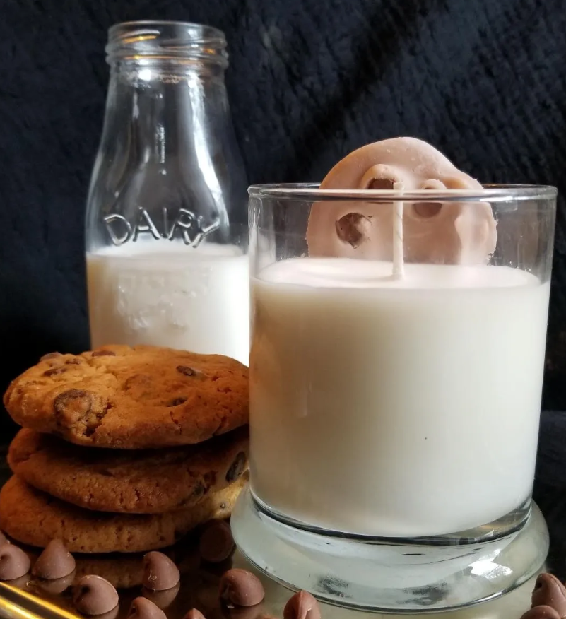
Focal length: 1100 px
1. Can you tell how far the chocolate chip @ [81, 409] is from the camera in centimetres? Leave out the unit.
29
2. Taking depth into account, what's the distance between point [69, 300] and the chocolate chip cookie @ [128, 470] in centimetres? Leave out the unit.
18
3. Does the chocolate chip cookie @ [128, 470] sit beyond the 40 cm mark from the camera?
no
